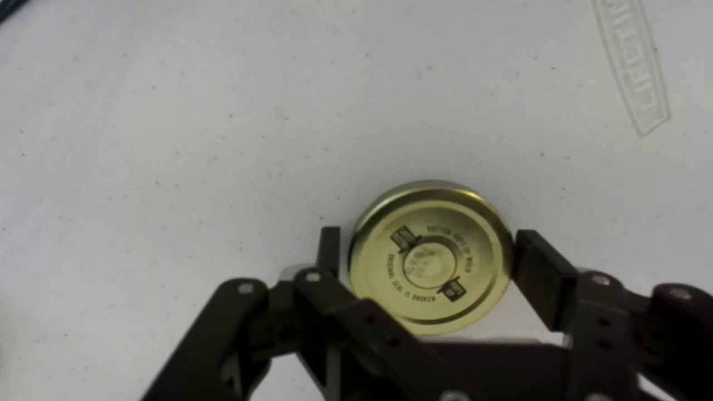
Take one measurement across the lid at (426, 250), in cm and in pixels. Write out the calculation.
Actual span ≈ 6.6 cm
Edges: (365, 210), (500, 300)
Apparent span = √((500 - 365)² + (300 - 210)²) = 162 px
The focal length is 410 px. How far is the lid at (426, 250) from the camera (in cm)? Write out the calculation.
Distance = focal length × actual span / apparent span = 410 × 6.6 / 162 = 16.7 cm
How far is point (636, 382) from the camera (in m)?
0.074
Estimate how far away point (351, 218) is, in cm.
17.1
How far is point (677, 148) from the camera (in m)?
0.179
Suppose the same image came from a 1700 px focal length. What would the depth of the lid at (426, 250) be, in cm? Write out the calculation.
Distance = focal length × actual span / apparent span = 1700 × 6.6 / 162 = 69.3 cm
